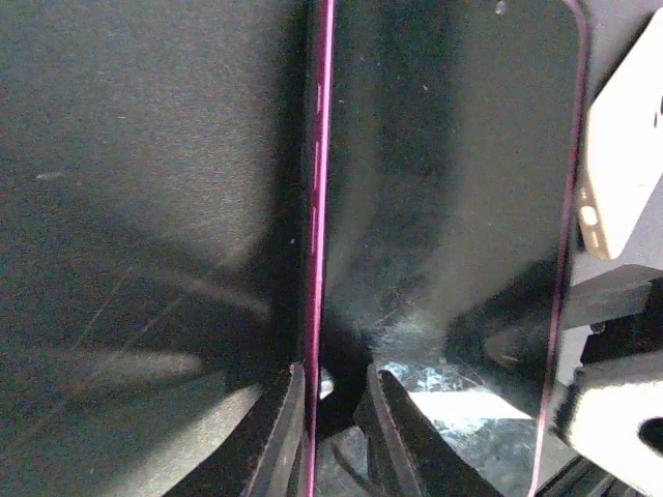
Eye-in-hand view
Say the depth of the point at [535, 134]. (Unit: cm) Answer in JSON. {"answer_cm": 11.6}
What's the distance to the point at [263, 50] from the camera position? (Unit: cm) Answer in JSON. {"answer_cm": 9.2}
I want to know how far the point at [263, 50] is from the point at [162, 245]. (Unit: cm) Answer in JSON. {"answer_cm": 5.0}
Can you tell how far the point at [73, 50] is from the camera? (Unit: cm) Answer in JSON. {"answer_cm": 7.1}
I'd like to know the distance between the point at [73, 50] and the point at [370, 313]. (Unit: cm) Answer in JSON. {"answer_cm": 8.1}
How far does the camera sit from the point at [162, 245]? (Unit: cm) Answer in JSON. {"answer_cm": 8.5}
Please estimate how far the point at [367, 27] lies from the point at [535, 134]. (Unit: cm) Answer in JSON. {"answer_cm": 5.8}
